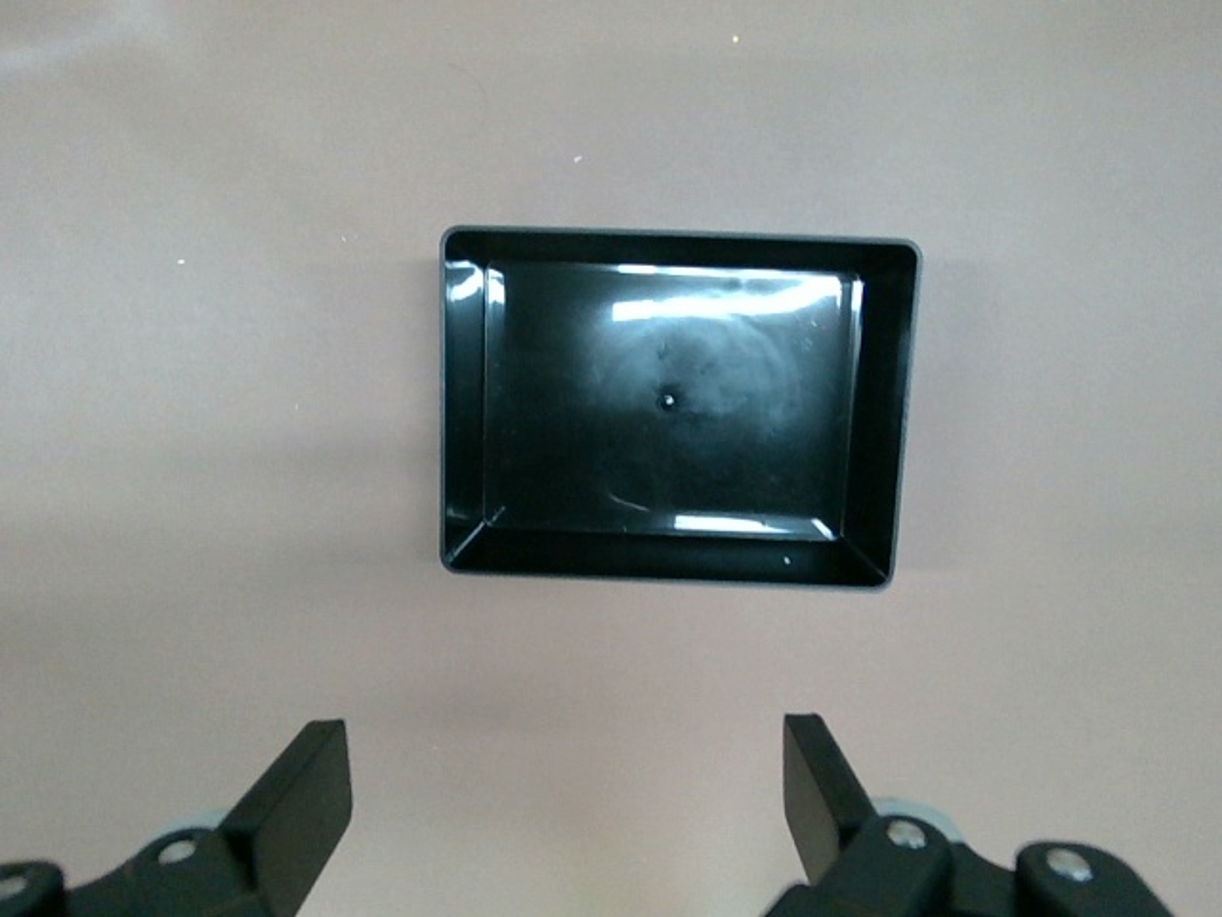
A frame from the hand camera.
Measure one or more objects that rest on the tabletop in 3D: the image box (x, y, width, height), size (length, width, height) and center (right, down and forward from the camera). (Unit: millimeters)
black plastic tray: [441, 227, 479, 359]; [342, 260, 57]; [43, -39, 573] mm

